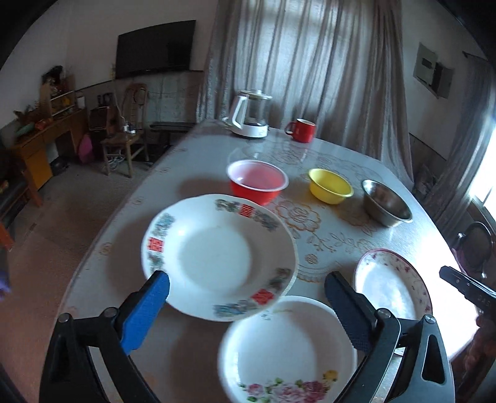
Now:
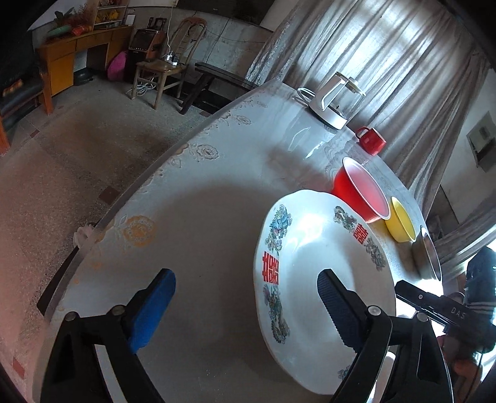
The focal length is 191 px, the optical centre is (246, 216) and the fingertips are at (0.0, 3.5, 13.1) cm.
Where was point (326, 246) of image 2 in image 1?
[216, 228]
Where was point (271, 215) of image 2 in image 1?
[155, 220]
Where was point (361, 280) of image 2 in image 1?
[258, 244]
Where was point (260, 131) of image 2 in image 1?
[181, 171]
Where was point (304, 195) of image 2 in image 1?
[185, 202]
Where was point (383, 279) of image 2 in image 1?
[279, 237]
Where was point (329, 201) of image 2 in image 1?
[209, 199]
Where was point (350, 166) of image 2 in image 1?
[235, 167]
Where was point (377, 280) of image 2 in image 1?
[272, 239]
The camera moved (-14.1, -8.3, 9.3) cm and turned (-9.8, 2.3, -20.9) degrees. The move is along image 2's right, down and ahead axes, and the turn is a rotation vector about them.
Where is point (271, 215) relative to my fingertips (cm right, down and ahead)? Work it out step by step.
Match in image 1: (155, 220)
Lens distortion: too large to triangulate
Depth by eye ≈ 14.4 cm
Right of the camera = (x - centre x) · depth / focal length = (271 - 246) · 14.4 / 191 = 1.9 cm
Down from the camera = (y - centre y) · depth / focal length = (215 - 216) · 14.4 / 191 = -0.1 cm
Offset = (right, down, depth) - fingertips = (1.9, -0.1, 14.4) - (0.0, 3.5, 13.1) = (1.9, -3.6, 1.3) cm
Is that point where the fingertips would close? no
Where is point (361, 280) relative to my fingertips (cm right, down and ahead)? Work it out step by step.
Match in image 1: (258, 244)
Lens distortion: too large to triangulate
Depth by eye ≈ 19.2 cm
Right of the camera ≈ 14.1 cm
Down from the camera ≈ 7.8 cm
Offset = (right, down, depth) - fingertips = (14.1, 7.8, 19.2) - (0.0, 3.5, 13.1) = (14.1, 4.3, 6.1) cm
Is that point where the fingertips would close? no
